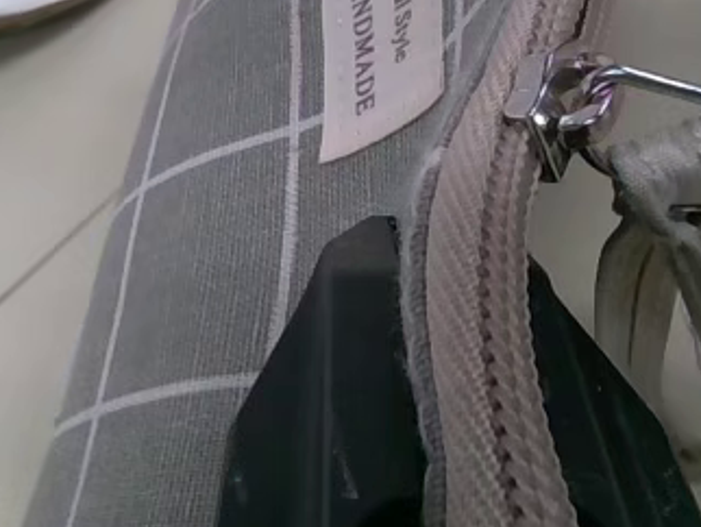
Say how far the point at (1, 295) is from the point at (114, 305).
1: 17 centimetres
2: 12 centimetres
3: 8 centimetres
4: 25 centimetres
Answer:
3: 8 centimetres
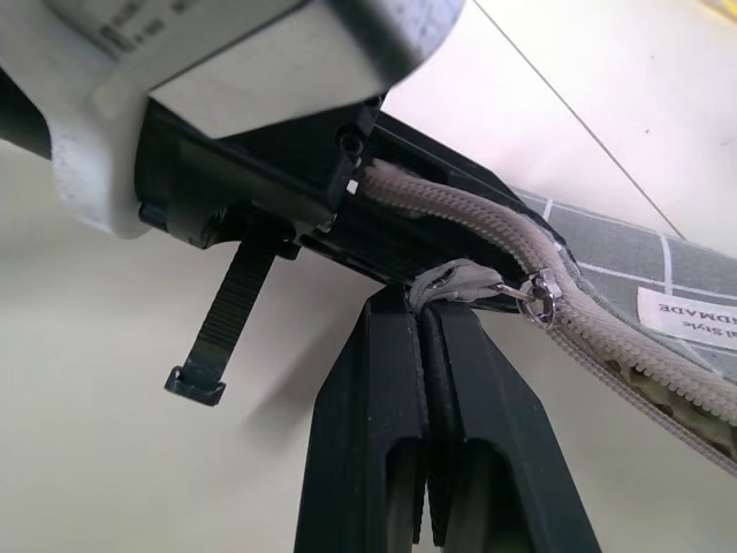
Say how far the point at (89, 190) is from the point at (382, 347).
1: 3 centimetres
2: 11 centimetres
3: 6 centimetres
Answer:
3: 6 centimetres
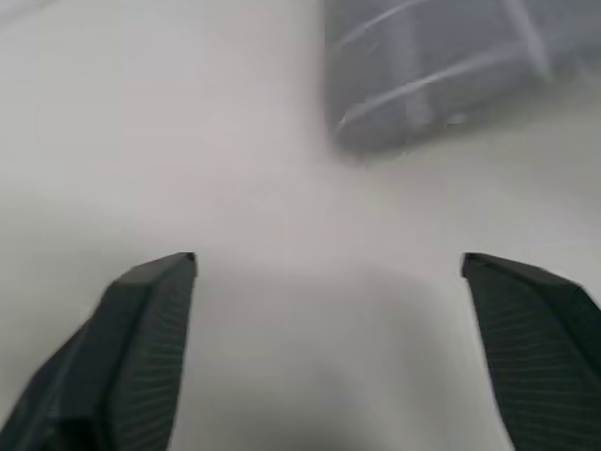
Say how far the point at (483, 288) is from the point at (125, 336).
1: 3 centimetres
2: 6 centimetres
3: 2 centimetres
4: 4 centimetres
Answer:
2: 6 centimetres
